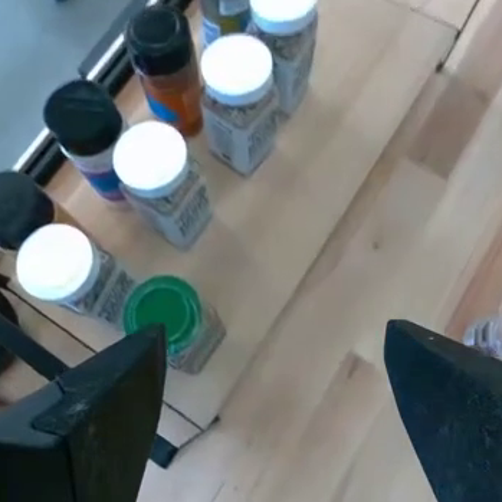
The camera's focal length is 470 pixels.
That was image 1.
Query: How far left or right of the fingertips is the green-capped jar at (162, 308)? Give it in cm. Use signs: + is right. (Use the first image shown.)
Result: -4.6
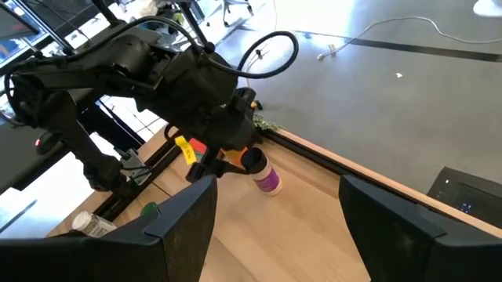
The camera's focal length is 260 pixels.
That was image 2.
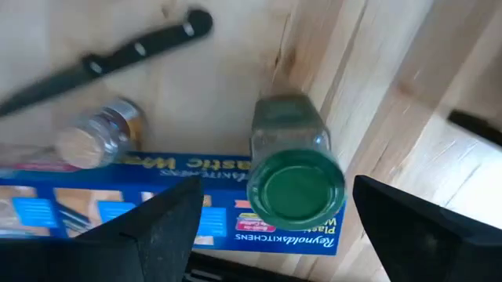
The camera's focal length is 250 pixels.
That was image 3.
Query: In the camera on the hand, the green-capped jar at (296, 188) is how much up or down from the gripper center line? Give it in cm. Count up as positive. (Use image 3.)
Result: -0.3
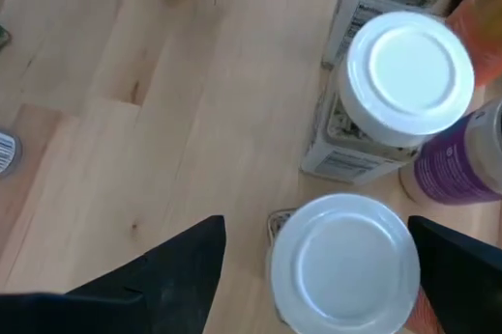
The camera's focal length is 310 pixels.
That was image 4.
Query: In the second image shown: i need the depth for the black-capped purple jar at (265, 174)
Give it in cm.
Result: 49.4
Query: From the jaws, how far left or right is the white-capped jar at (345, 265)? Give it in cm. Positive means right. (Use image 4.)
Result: 0.6
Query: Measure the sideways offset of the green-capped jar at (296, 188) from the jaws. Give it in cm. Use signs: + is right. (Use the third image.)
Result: 0.8
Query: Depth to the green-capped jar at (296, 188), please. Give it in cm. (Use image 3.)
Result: 11.3
